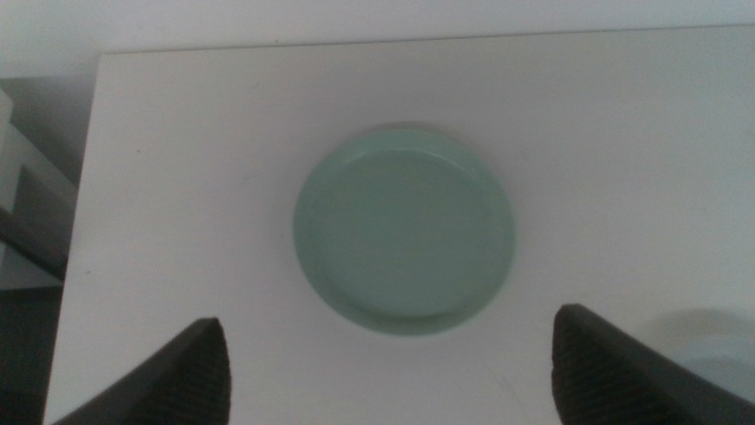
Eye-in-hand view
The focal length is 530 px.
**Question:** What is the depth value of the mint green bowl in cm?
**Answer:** 45.7

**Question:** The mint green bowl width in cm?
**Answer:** 18.3

